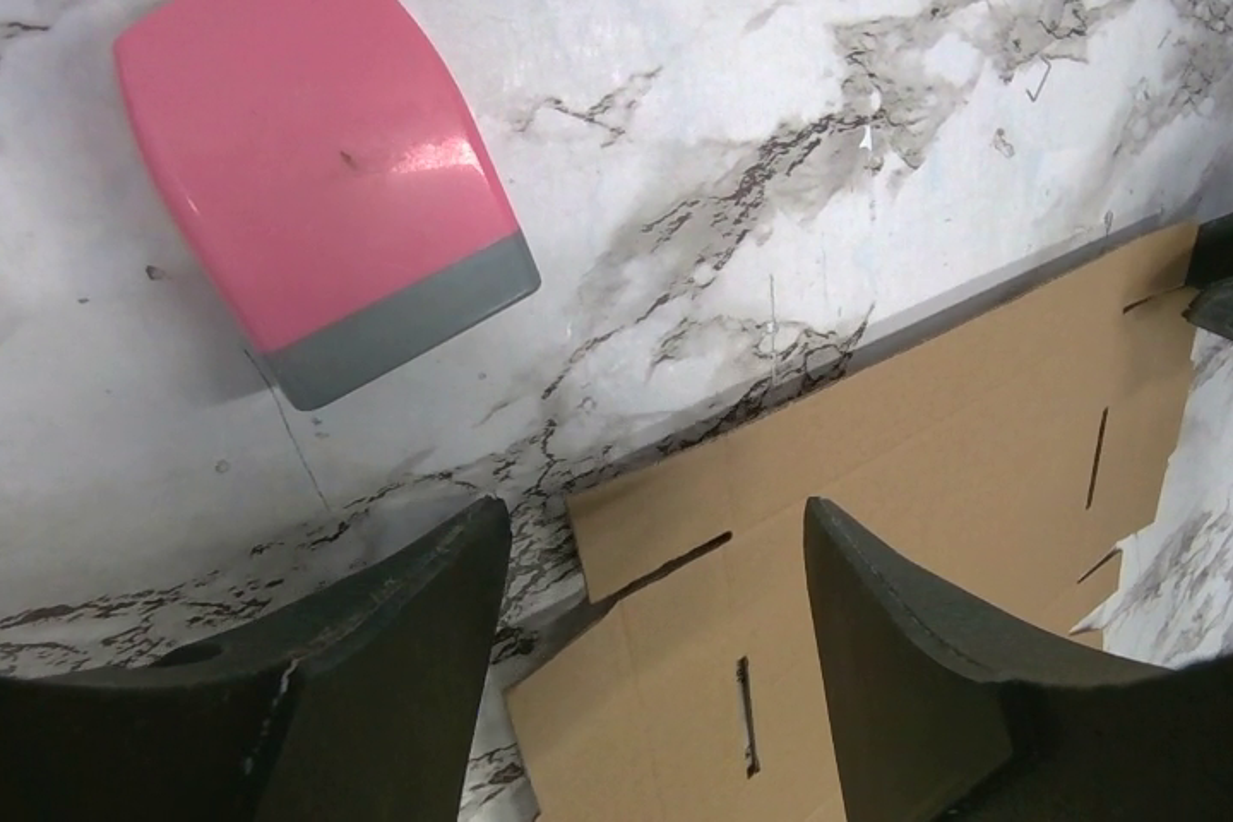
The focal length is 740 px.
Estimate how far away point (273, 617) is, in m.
0.087
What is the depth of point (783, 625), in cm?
21.1
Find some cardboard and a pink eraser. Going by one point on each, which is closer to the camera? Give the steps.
Cardboard: pixel (992, 444), depth: about 25.0 cm
Pink eraser: pixel (310, 144), depth: about 9.7 cm
Depths: 9.7 < 25.0
Answer: pink eraser
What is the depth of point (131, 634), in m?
0.119
